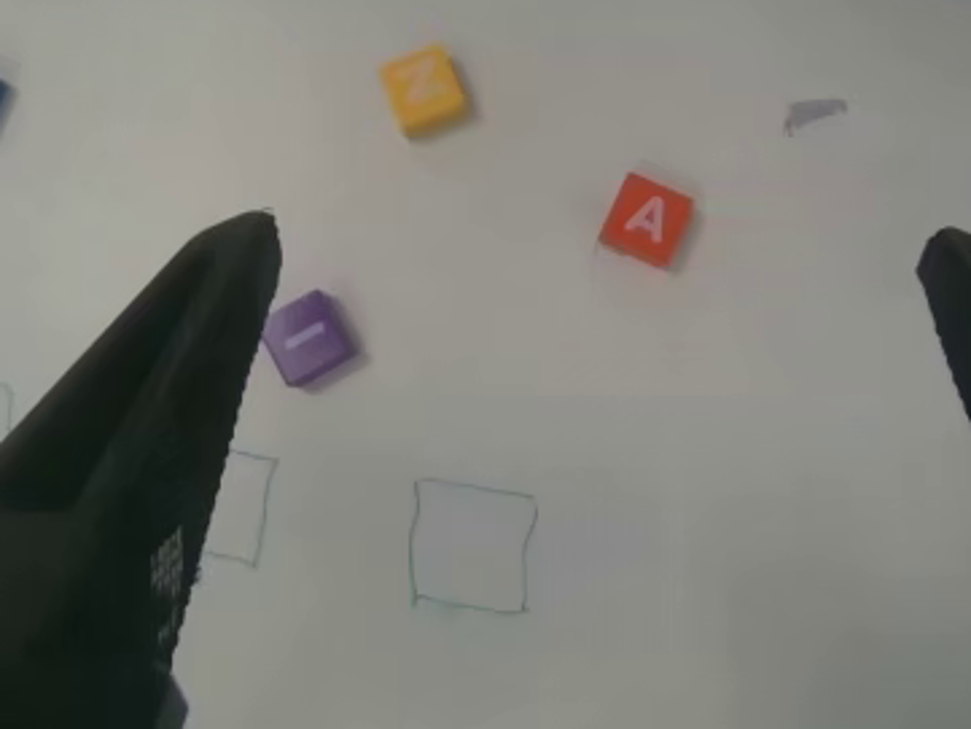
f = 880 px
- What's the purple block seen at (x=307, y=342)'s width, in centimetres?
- 3.1 centimetres, roughly.
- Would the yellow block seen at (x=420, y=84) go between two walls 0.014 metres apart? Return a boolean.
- False
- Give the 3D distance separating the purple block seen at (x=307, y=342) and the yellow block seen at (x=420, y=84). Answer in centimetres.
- It's about 11.7 centimetres.
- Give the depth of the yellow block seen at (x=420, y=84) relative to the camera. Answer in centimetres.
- I'd say 36.8 centimetres.
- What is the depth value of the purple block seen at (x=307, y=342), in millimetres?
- The camera is 353 millimetres from the purple block seen at (x=307, y=342).
